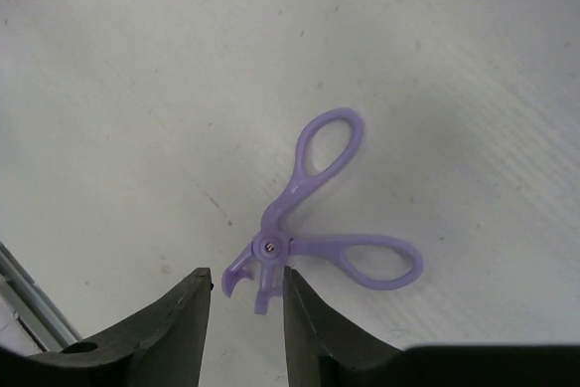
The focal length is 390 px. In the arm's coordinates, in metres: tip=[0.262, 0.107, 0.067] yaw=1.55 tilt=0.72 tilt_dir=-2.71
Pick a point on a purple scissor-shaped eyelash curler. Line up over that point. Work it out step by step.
Purple scissor-shaped eyelash curler: pixel (272, 247)
Going straight down, the gripper lands at: (279, 249)
Error right in the picture ~ -0.003 m
Error up in the picture ~ 0.001 m
Picture right, in the arm's axes = (cos(yaw), sin(yaw)) = (cos(1.55), sin(1.55)) = (0.021, 1.000)
Picture up, in the arm's axes = (-sin(yaw), cos(yaw)) = (-1.000, 0.021)
Move = error right * picture right + error up * picture up = -0.003 * (0.021, 1.000) + 0.001 * (-1.000, 0.021) = (-0.001, -0.003) m
New position = tip + move = (0.262, 0.107) + (-0.001, -0.003) = (0.261, 0.104) m
Length of the move = sqrt((-0.001)**2 + (-0.003)**2) = 0.003 m
Lined up to begin with (within 0.02 m)? 0.003 < 0.02, so yes
